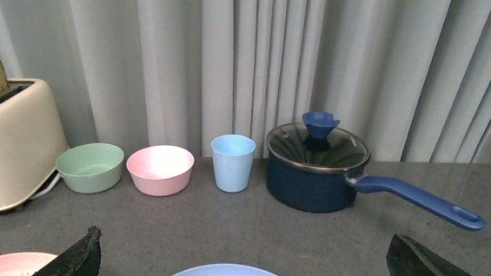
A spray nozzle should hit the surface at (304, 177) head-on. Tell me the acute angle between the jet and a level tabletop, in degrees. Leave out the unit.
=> 6
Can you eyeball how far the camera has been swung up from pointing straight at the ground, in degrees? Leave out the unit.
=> 64
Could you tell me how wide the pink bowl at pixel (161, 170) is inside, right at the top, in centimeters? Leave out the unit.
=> 10.6
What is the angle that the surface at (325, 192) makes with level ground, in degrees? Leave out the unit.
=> 85
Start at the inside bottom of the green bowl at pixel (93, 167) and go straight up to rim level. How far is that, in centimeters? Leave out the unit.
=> 3.6
